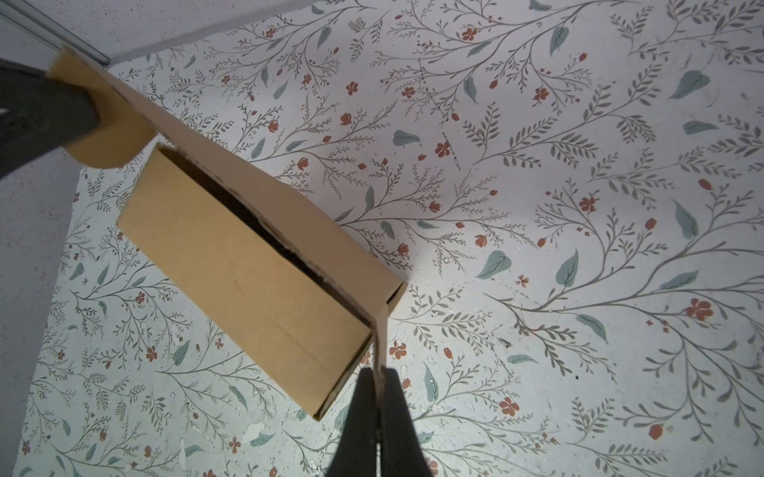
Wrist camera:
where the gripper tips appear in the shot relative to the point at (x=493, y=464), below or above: above
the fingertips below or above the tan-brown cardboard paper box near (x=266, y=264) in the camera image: below
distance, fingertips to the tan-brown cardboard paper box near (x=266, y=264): 7.7 cm
